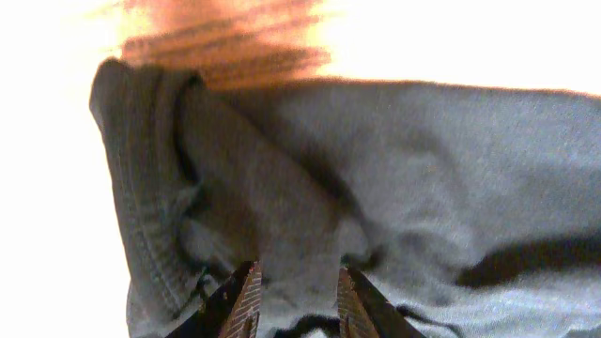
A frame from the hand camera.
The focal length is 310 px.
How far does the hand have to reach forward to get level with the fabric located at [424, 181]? That'd be 3.8 cm.
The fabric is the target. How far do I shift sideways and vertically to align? Adjust 5.1 cm right and 1.4 cm up.
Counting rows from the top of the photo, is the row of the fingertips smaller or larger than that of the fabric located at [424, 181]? The row number is larger for the fingertips.
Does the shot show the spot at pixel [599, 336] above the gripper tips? No.
